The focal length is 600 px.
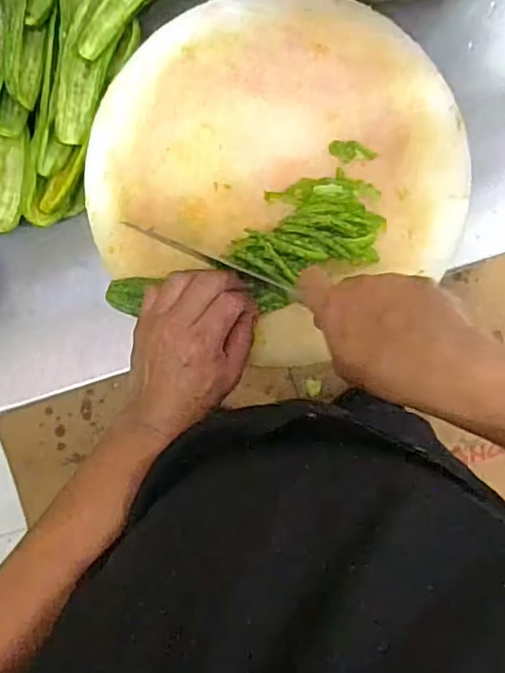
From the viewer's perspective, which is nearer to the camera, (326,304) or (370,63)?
(326,304)

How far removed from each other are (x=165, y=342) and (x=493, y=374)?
0.792ft

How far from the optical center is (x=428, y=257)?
1.876ft

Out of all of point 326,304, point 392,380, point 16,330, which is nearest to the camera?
point 392,380

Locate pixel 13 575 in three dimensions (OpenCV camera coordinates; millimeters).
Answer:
(-172, 172, 431)

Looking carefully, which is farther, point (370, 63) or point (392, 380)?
point (370, 63)

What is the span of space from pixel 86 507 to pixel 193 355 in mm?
143

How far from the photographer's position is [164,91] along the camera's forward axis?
563 millimetres

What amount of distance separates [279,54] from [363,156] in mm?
127

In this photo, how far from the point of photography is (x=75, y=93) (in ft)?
1.952

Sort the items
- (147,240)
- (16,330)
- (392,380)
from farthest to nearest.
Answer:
(16,330)
(147,240)
(392,380)

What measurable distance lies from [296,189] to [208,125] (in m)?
0.104

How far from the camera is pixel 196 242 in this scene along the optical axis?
1.840 feet

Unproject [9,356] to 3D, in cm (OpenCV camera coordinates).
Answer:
(-26.5, 2.2, 64.6)

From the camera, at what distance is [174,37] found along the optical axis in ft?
1.840

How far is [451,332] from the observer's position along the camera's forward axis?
40.6cm

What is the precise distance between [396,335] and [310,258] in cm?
14.8

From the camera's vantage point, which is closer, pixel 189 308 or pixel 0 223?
pixel 189 308

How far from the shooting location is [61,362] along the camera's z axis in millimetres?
647

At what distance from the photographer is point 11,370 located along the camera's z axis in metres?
0.648

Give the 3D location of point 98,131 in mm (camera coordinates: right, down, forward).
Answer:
(-149, -198, 567)

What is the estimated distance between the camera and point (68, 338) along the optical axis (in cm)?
64.4

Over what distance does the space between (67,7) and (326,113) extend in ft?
0.931
